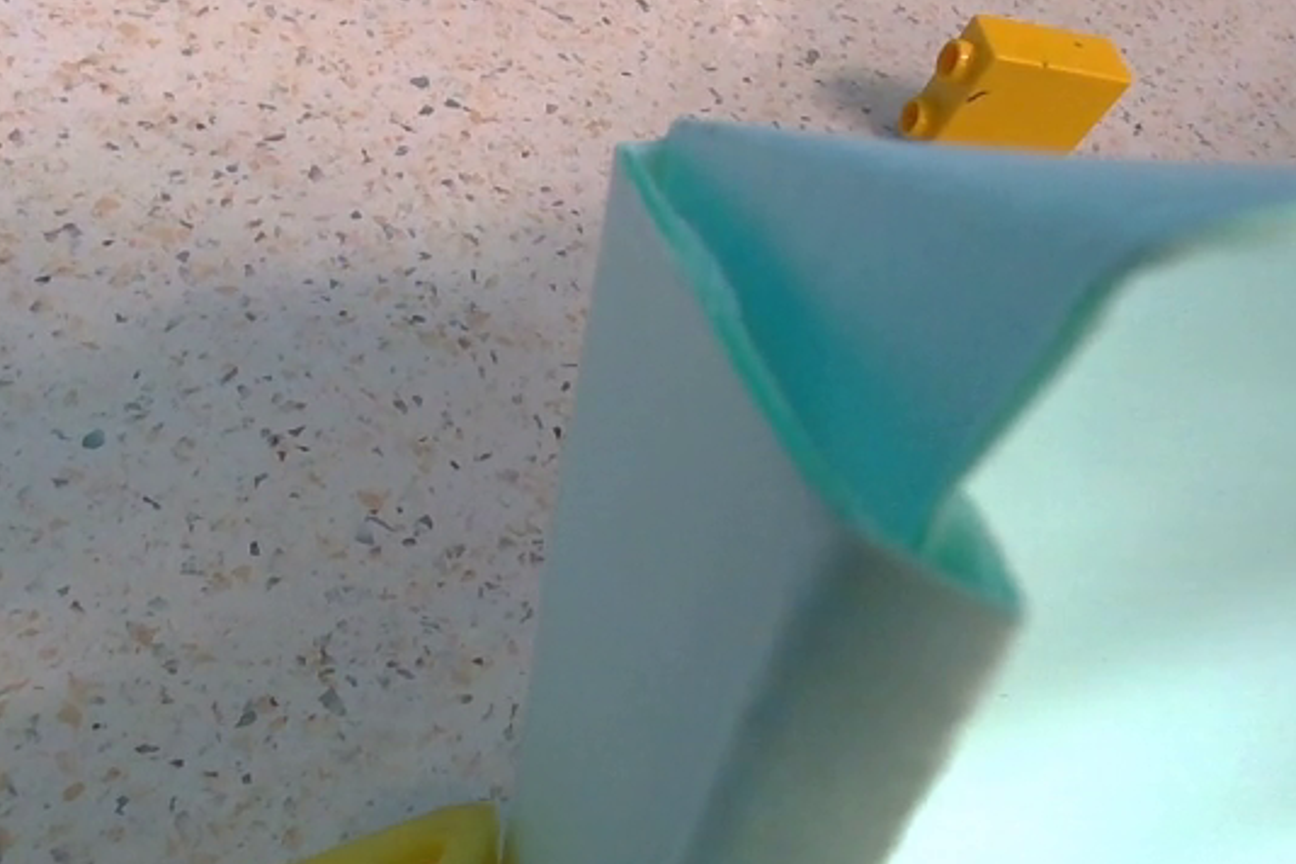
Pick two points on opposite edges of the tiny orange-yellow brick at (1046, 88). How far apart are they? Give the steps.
True size: about 4.5 cm
Endpoints: (933, 75), (1119, 97)
Size in the image = sqrt((1119 - 933)^2 + (97 - 75)^2) = 187 px
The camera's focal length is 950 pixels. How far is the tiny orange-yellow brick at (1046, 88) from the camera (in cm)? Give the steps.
Distance = focal length * true size / size in the image = 950 * 4.5 / 187 = 22.9 cm
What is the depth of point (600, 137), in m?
0.212
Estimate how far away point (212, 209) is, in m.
0.176
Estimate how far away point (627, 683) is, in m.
0.063
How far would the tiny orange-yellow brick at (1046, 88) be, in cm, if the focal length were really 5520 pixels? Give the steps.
Distance = focal length * true size / size in the image = 5520 * 4.5 / 187 = 132.8 cm
